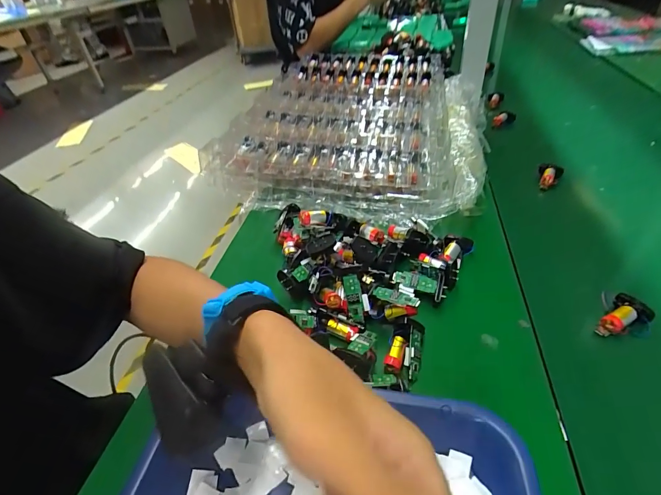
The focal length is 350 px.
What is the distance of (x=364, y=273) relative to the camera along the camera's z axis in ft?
1.228

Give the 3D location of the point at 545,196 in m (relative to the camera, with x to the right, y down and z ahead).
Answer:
(0.405, -0.097, 0.669)

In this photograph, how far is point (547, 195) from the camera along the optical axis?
2.186 ft

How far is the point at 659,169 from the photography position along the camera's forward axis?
0.680 metres

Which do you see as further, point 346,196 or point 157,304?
point 346,196

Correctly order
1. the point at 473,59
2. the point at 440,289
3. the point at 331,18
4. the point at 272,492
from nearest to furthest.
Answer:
the point at 272,492 < the point at 440,289 < the point at 473,59 < the point at 331,18

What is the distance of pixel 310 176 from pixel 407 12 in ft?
5.828

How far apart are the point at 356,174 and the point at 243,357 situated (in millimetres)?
288

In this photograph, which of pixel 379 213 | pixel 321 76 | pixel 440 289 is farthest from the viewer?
pixel 321 76

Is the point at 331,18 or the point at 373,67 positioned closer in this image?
the point at 373,67

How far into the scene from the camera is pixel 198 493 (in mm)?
239

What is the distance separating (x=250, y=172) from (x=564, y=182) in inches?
22.94

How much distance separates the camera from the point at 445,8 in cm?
189.4

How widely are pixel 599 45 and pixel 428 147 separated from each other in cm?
99.3

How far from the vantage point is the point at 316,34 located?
111.0cm

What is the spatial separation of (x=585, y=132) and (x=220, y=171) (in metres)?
0.693

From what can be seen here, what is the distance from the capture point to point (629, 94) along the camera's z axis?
723 mm

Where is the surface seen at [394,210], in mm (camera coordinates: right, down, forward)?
(83, -48, 454)

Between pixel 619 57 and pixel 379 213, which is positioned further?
pixel 619 57

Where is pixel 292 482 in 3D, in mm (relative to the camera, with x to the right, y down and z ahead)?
(-26, 163, 245)

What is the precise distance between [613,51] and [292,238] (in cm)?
116.8

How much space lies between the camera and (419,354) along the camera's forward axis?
0.312 meters

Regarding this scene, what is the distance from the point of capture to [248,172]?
0.464 metres
